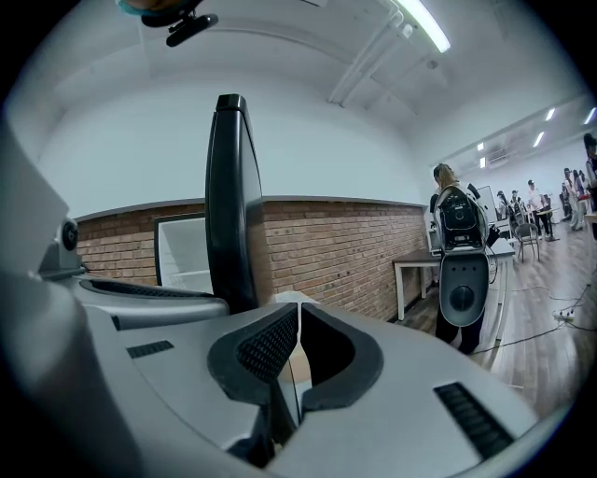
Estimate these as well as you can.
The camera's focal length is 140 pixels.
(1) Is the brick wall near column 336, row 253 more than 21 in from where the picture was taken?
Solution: Yes.
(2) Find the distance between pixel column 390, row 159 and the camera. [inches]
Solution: 64.5
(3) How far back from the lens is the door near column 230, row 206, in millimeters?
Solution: 115
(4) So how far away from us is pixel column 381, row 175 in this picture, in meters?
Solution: 1.468
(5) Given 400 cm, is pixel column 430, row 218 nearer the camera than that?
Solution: Yes.
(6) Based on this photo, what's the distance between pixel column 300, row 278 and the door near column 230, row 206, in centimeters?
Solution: 98.9
